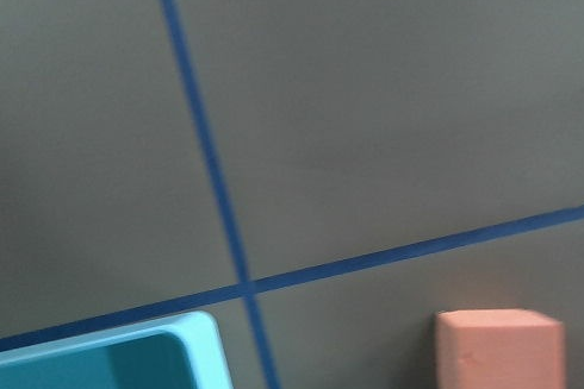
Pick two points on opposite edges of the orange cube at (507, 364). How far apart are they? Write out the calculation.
Actual size ≈ 7.6 cm
Endpoints: (438, 367), (564, 363)
Size in the image = √((564 − 438)² + (367 − 363)²) = 126 px
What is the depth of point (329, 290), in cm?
36.5
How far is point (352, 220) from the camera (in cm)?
36.2
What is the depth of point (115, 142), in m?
0.36
